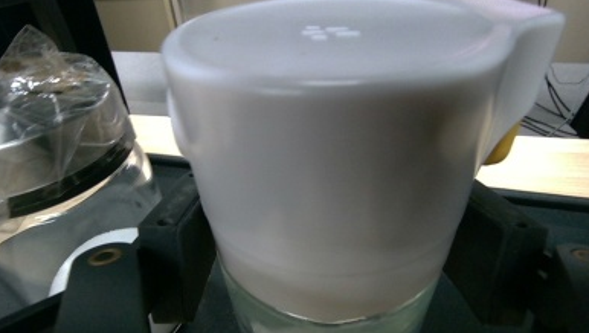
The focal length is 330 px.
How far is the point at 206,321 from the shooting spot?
0.152 m

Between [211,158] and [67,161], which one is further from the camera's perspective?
[67,161]

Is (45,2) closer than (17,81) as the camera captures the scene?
No

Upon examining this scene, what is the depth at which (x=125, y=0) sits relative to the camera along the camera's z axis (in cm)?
140.2

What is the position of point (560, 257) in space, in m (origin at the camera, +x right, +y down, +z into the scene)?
(0.049, 0.017, 0.061)

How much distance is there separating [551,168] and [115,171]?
293mm

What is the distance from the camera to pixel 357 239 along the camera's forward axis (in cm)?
4.4

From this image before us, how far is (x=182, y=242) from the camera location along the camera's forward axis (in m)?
0.066

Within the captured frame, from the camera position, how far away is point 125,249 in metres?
0.064

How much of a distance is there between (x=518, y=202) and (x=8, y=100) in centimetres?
24.1

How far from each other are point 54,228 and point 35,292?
1.7 centimetres

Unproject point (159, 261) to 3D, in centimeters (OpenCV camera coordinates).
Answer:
(-2.7, 1.9, 6.7)

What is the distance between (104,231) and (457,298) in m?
0.149

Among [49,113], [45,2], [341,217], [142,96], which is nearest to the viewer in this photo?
[341,217]

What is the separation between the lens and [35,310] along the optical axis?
0.060m

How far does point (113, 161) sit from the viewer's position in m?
0.098

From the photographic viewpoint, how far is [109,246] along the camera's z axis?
0.065 meters
